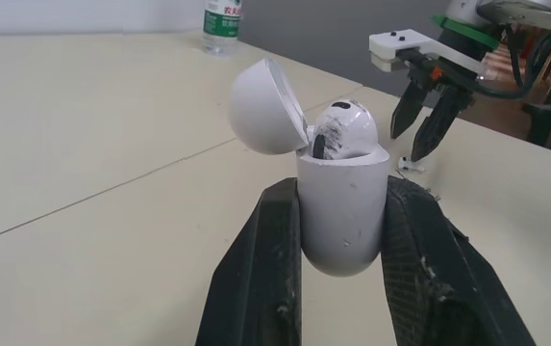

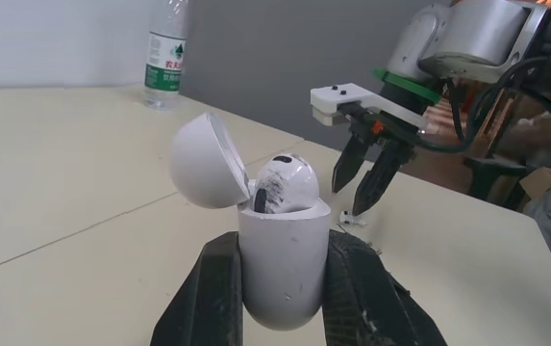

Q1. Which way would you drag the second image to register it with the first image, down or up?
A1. Up

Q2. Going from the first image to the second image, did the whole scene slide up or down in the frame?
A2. Down

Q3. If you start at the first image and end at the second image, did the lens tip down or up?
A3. Up

